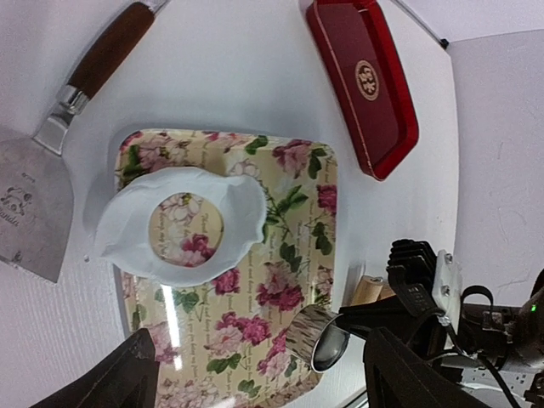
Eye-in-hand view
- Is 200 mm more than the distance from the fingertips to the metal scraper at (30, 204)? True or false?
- true
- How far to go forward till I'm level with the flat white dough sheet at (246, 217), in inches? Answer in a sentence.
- Projected onto the approach axis, the distance from the fingertips to the flat white dough sheet at (246, 217) comes to 5.2 in.
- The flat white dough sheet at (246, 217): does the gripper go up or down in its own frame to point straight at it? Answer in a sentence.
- In the tool frame, the vertical direction toward the flat white dough sheet at (246, 217) is down.
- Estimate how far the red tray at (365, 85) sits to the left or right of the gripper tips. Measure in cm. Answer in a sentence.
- The TCP must translate sideways to align with the red tray at (365, 85), by 13.1 cm to the right.
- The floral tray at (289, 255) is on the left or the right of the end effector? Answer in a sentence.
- To grasp the floral tray at (289, 255), the jaws have to slide right.
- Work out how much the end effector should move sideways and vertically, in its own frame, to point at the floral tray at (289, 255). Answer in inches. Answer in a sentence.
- Aligning the claw with the floral tray at (289, 255) in the gripper's own frame takes 0.9 in to the right and 3.3 in down.
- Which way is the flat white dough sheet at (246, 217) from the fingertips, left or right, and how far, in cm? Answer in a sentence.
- The side offset from the fingertips to the flat white dough sheet at (246, 217) works out to 1.4 cm to the left.
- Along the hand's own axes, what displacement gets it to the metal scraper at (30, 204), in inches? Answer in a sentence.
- The hand-frame displacement from the fingertips to the metal scraper at (30, 204) is 5.6 in to the left, 1.0 in up and 2.3 in forward.
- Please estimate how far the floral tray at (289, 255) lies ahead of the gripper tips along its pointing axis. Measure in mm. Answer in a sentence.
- In the pointing direction, the distance still to close between the jaws and the floral tray at (289, 255) is 167 mm.
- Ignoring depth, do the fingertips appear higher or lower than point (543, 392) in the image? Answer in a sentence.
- The fingertips are higher in the image.
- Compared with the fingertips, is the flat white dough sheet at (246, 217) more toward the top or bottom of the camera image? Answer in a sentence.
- The flat white dough sheet at (246, 217) is nearer the top of the camera image than the fingertips.
